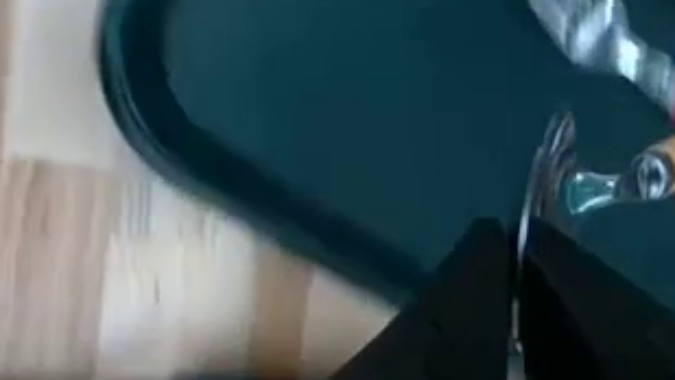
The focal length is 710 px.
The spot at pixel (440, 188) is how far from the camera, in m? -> 0.339 metres
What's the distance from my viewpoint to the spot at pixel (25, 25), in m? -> 0.315 metres
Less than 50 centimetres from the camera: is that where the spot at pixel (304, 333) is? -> Yes
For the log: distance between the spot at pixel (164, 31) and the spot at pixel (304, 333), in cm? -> 15.6 centimetres
